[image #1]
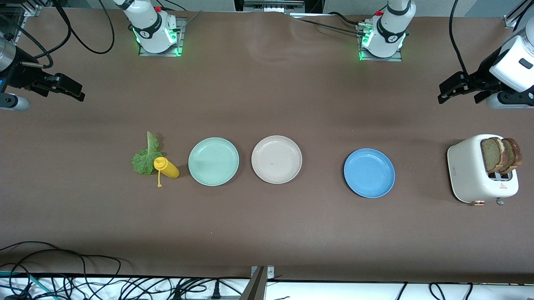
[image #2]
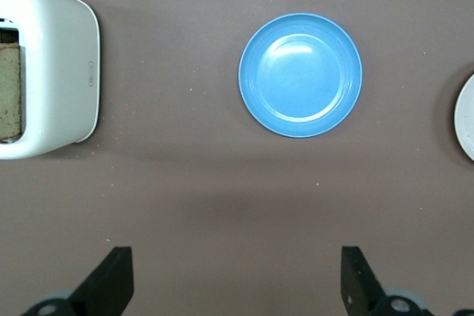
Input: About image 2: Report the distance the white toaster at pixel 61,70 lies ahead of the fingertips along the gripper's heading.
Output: 11.9 inches.
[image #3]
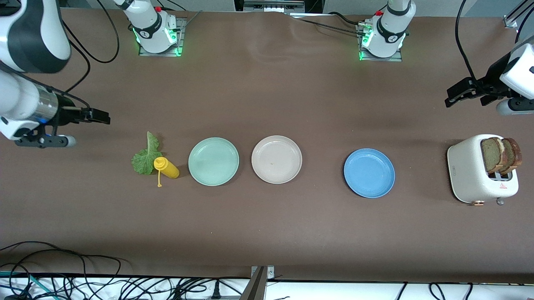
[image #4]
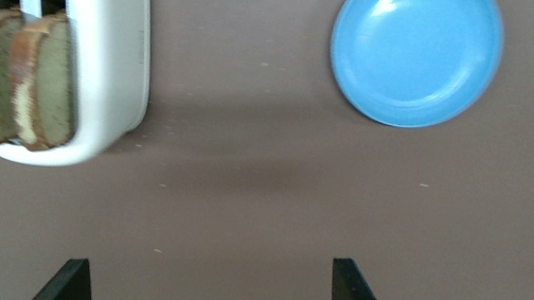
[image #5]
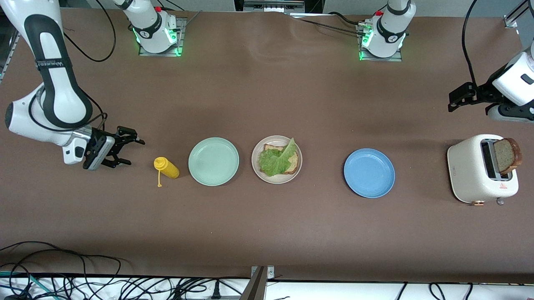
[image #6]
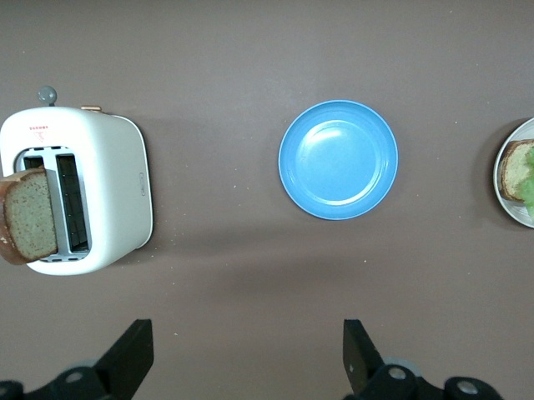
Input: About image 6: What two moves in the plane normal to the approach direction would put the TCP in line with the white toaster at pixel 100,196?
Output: Left: 8.2 inches, up: 1.9 inches.
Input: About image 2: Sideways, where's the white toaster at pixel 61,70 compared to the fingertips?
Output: Left: 9.8 inches.
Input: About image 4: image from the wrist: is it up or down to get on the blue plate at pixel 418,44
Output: Up.
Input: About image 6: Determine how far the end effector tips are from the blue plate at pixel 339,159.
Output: 17.1 inches.
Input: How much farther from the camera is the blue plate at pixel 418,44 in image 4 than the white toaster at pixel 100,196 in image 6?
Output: 3.4 inches.
